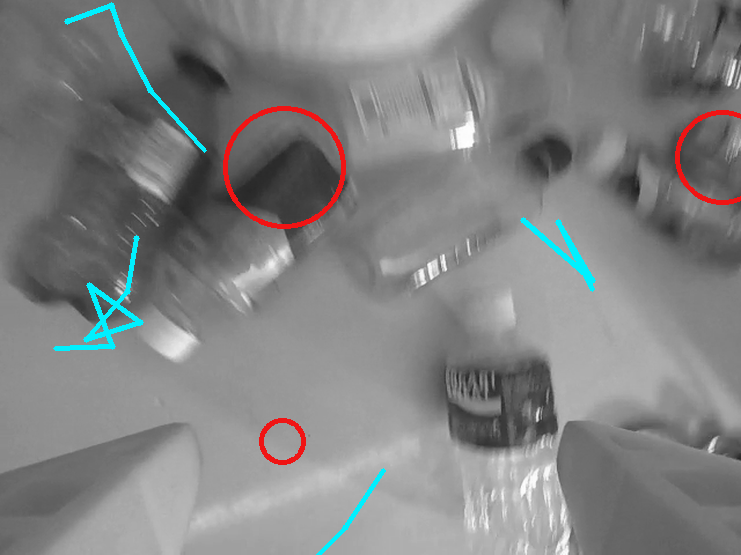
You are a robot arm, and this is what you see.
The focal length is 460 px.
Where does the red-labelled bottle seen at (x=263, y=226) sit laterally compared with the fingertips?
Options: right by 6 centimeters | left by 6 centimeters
left by 6 centimeters

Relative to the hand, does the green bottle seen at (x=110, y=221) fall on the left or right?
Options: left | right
left

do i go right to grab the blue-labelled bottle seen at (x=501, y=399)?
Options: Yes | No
Yes

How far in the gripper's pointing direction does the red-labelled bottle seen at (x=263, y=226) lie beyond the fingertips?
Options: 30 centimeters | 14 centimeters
14 centimeters

